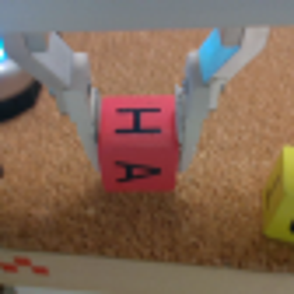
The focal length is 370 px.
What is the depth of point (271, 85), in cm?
30.0
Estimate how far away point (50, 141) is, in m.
0.234
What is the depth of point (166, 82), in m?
0.295
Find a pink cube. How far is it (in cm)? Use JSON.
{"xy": [138, 152], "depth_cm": 18.2}
